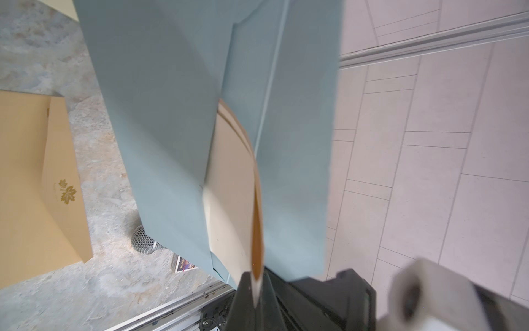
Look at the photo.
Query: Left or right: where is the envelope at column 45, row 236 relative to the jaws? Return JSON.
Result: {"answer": "left"}
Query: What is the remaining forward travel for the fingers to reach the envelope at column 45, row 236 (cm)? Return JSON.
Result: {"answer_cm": 12.2}
